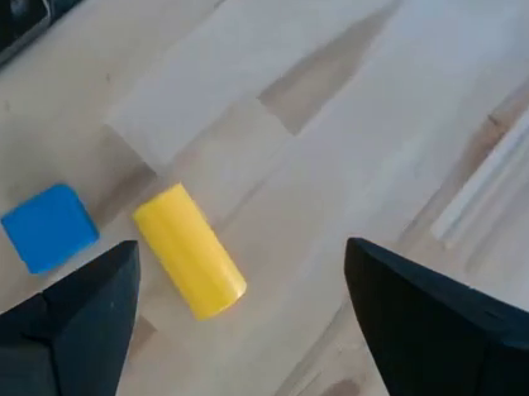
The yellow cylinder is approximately 28mm in width.
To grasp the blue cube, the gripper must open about 33mm.
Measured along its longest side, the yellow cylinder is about 60mm.
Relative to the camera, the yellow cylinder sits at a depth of 188mm.
